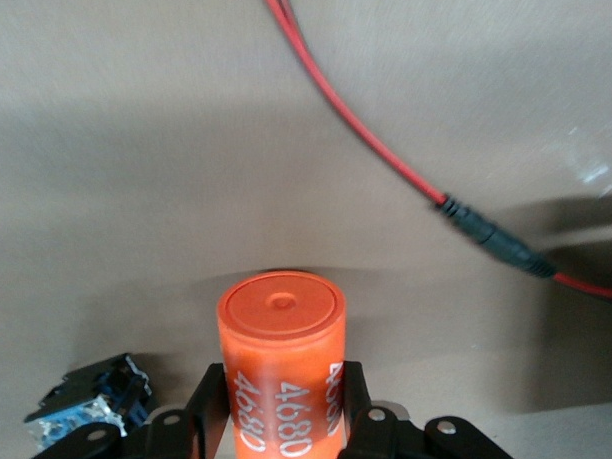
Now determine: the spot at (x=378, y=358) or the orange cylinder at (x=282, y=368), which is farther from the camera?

The spot at (x=378, y=358)

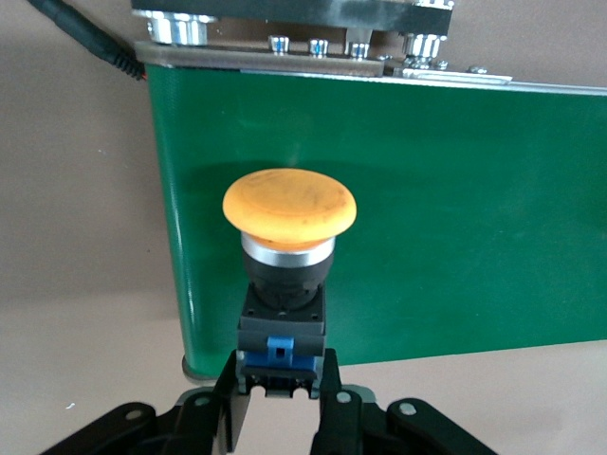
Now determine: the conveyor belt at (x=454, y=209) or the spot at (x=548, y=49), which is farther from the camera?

The spot at (x=548, y=49)

